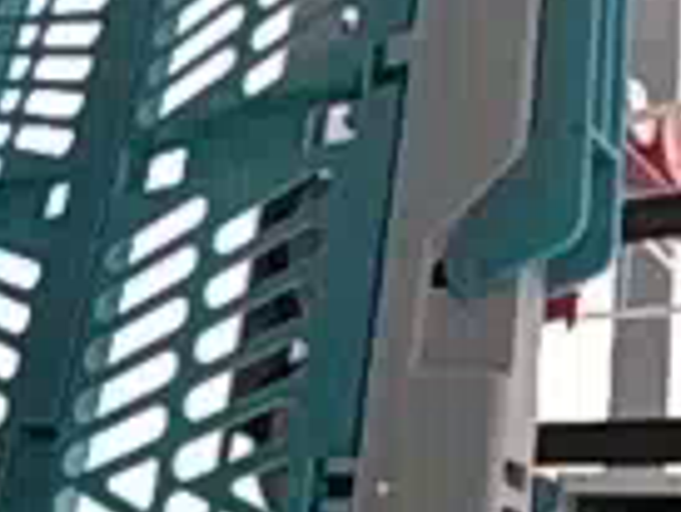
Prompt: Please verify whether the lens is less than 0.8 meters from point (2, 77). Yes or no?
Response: Yes.

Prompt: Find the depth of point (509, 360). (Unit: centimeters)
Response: It's roughly 19 centimeters from the lens.

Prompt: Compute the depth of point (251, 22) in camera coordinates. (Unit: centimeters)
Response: Close to 28 centimeters.

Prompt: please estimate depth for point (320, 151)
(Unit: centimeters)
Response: Approximately 24 centimeters.

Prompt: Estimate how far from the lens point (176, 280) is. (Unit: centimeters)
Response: I'd say 26 centimeters.

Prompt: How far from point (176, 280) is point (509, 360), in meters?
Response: My estimate is 0.09 meters.

